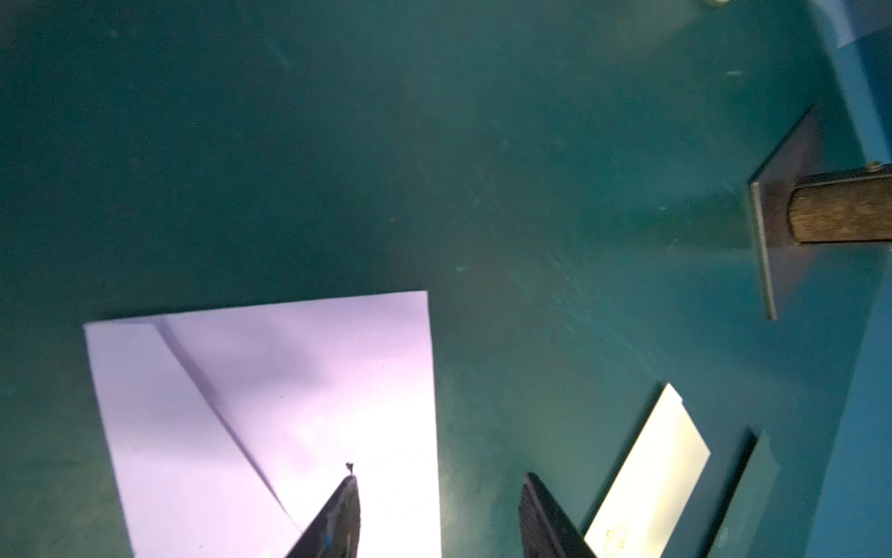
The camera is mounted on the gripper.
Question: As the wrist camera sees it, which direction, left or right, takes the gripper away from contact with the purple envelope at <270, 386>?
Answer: right

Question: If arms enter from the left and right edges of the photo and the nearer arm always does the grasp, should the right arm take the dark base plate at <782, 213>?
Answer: yes

